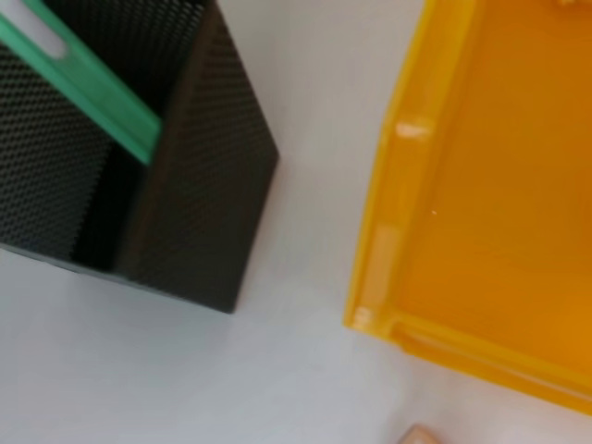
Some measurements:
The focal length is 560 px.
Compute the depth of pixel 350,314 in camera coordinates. 6.2 inches
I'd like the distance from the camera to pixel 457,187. 9.0 inches
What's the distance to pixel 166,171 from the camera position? 5.3 inches
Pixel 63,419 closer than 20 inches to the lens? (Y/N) Y
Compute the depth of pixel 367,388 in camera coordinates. 8.5 inches
